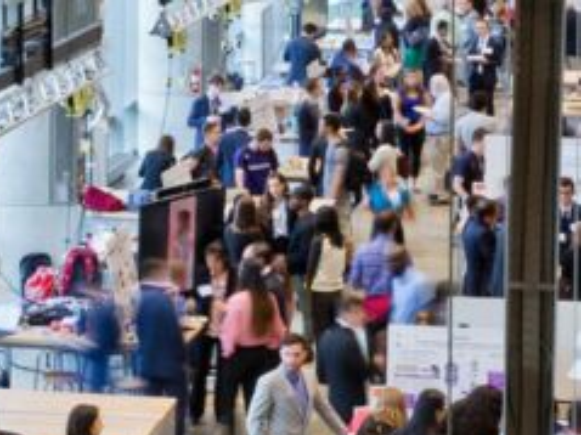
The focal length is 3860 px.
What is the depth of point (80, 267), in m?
12.115
